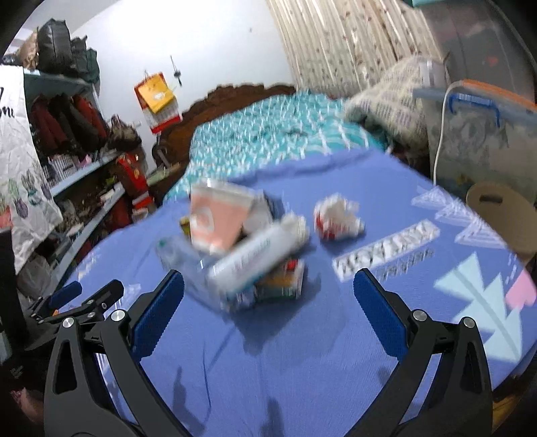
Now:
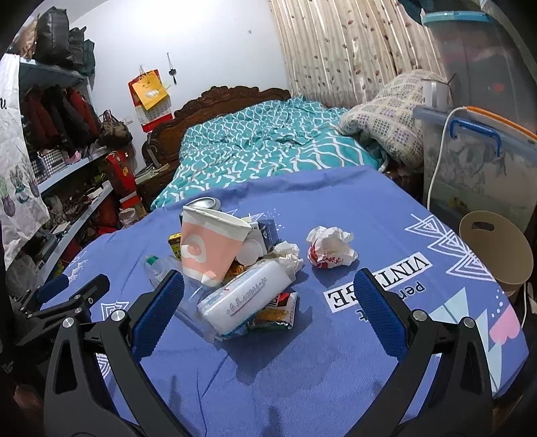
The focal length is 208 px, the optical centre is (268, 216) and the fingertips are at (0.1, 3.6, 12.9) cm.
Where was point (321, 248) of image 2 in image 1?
[326, 215]
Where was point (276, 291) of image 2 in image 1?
[281, 253]
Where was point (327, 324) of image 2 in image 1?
[336, 290]
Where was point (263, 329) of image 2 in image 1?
[271, 300]
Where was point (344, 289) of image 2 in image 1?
[352, 255]
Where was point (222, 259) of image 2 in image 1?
[229, 226]
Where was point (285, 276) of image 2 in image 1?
[290, 239]
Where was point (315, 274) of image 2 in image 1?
[323, 244]
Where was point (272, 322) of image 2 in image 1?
[279, 288]
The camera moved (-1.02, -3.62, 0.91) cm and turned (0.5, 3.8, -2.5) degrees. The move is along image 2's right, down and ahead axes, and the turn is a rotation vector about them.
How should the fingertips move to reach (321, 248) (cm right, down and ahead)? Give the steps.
Match in image 1: (326, 215)
Lens distortion: small
With the camera's turn undone = (326, 215) rotated by (-0.5, -3.8, 2.5) degrees = (311, 219)
Disparity in y = 219 − 248 = -29 px
Pixels from centre = 219 − 216 = 3 px
Depth = (focal length × move down − pixels from centre × move ahead) ÷ disparity = (208 × (-3.62) − 3 × 0.91) ÷ (-29) = (-752.96 − 2.73) ÷ (-29) = -755.69 ÷ (-29) = 26.1 cm
Right of the camera ≈ 6.9 cm
Down from the camera ≈ 4.2 cm
From the fingertips = (right, down, depth) − fingertips = (6.9, 4.2, 26.1) − (0.1, 3.6, 12.9) = (6.8, 0.6, 13.2) cm
Would closing now pinch that exact spot? no
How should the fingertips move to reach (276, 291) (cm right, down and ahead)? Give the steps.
Match in image 1: (281, 253)
Lens distortion: too large to triangulate
Depth by eye ≈ 19.9 cm
Right of the camera ≈ 0.8 cm
Down from the camera ≈ 7.6 cm
From the fingertips = (right, down, depth) − fingertips = (0.8, 7.6, 19.9) − (0.1, 3.6, 12.9) = (0.7, 4.0, 7.0) cm
Would closing now pinch that exact spot? no
